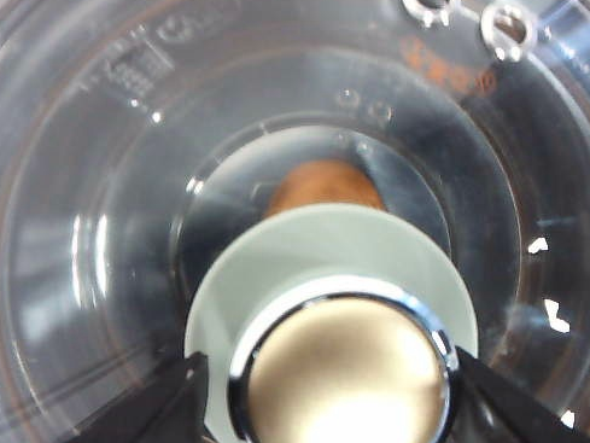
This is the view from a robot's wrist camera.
I'd like the distance from the camera to the spot at column 208, row 368. Approx. 12.5 centimeters.
Which object lies further away from the lens, the spot at column 24, row 205 or the spot at column 190, row 100? The spot at column 190, row 100.
How far away does the spot at column 141, row 361 sit from the point where this was shot? Approx. 25.1 centimeters.
I need the depth offset of the spot at column 368, row 147 relative to the spot at column 344, row 437, please. Approx. 15.4 centimeters.
